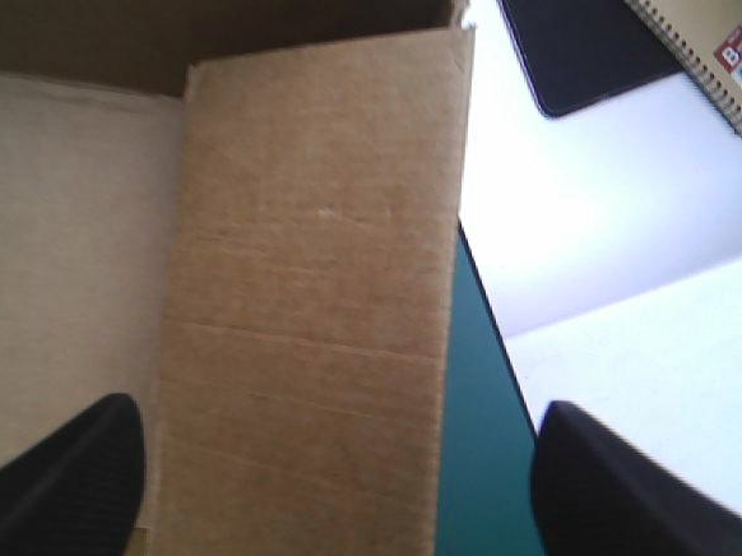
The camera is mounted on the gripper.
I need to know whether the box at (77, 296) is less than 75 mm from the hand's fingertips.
nope
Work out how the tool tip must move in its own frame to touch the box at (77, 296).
110 mm to the left, 30 mm down, 145 mm forward
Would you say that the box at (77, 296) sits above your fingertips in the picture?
yep
